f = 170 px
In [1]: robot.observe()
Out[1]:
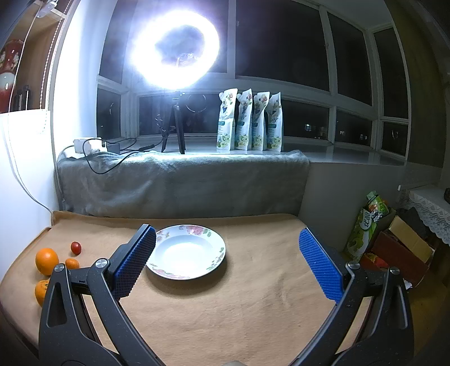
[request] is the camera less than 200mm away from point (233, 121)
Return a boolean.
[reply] false
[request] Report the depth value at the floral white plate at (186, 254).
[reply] 352mm
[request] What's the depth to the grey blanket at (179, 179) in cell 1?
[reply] 431mm
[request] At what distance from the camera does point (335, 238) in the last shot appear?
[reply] 591mm
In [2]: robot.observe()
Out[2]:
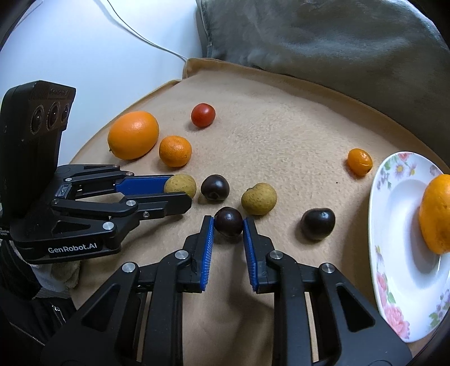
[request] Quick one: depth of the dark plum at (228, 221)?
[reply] 114mm
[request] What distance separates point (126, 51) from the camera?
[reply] 231mm
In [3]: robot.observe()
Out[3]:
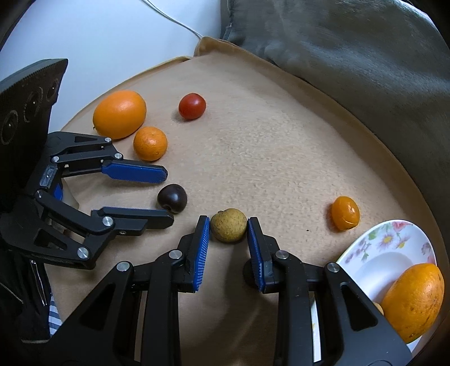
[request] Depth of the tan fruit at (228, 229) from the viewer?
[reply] 109mm
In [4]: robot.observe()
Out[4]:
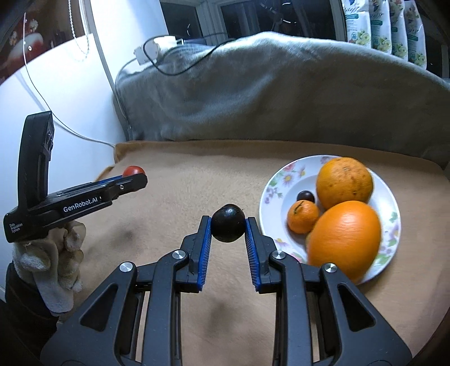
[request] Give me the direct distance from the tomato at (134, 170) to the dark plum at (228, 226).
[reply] 144mm
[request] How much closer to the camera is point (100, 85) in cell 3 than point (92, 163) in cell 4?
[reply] 99mm
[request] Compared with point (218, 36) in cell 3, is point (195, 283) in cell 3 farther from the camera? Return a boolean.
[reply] false
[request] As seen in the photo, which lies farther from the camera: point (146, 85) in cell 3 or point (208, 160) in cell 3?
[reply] point (146, 85) in cell 3
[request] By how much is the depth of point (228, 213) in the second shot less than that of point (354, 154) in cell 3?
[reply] 30mm
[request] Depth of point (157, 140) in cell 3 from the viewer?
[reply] 157mm
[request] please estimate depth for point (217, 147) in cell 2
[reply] 193mm
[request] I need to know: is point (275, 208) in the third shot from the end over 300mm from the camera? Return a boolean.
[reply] false
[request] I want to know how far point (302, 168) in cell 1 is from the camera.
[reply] 465mm
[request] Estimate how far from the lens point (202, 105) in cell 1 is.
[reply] 1099mm
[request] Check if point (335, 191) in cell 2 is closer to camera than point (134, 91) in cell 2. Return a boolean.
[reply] true
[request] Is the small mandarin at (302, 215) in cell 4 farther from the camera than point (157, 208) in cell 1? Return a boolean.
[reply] false
